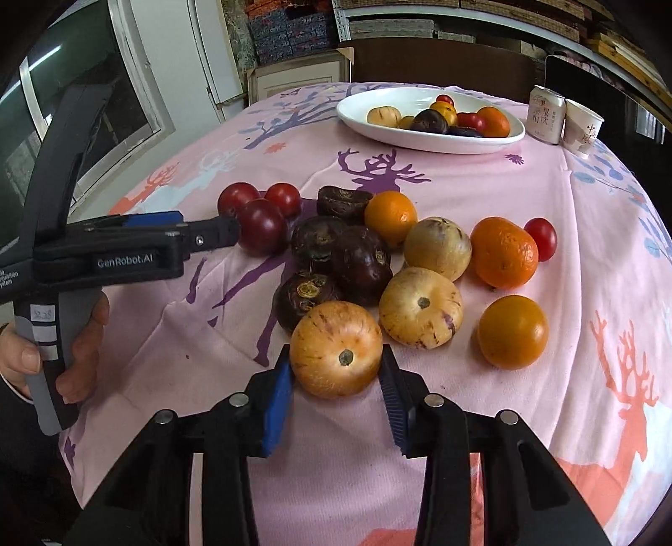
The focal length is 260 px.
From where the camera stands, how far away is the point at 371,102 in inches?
13.02

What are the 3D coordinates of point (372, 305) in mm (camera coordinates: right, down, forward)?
(18, 10, 138)

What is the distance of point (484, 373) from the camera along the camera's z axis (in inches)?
4.37

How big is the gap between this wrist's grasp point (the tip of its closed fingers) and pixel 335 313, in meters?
0.033

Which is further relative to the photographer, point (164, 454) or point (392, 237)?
point (392, 237)

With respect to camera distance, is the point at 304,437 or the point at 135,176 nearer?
the point at 304,437

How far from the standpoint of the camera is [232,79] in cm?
105.0

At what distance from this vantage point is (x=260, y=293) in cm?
16.6

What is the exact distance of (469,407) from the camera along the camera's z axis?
0.338ft

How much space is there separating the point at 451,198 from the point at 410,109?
0.250 m

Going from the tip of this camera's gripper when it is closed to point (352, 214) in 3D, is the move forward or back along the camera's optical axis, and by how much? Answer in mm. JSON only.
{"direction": "forward", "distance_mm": 39}

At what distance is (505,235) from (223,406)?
15.3cm

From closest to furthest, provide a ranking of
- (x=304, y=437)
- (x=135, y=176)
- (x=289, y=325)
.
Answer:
(x=304, y=437)
(x=289, y=325)
(x=135, y=176)

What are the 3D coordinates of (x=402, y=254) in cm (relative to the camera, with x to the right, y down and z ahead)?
(4.2, -2.0, 16.3)

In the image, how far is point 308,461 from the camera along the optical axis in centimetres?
10.0

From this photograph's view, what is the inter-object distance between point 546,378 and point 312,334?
4.99 inches

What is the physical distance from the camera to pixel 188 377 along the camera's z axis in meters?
0.134

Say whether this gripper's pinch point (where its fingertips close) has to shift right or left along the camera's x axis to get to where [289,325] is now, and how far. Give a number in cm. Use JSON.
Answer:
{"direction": "left", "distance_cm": 2.6}

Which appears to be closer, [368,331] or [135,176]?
[368,331]

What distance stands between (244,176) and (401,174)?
0.178 m

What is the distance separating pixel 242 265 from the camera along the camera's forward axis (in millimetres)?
185

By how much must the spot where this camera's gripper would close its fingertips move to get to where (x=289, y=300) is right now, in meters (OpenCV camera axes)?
(-0.026, -0.029, 0.004)

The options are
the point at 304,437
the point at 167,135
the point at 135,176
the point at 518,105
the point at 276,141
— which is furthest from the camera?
the point at 167,135

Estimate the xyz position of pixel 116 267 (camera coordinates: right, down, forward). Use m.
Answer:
(-0.093, -0.008, 0.079)

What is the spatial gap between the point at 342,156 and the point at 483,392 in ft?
0.830

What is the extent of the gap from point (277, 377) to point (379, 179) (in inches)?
7.55

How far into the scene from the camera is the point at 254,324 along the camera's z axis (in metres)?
0.152
